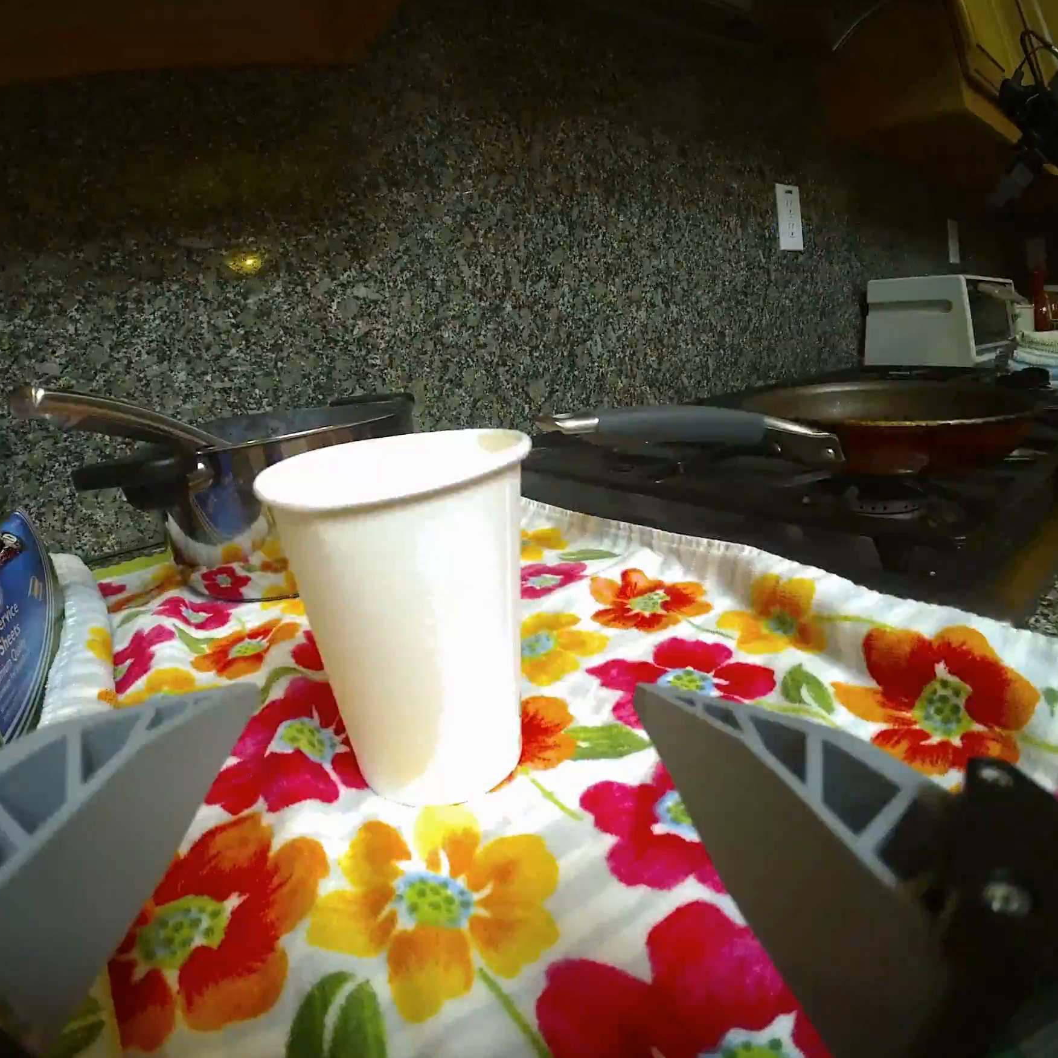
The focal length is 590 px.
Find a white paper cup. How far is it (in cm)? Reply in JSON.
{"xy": [398, 529], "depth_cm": 14.2}
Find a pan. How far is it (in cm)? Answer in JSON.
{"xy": [876, 425], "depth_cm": 32.3}
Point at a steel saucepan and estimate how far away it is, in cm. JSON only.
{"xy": [194, 479], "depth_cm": 32.9}
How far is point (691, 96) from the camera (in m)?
0.772
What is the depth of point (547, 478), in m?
0.526
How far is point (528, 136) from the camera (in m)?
0.671
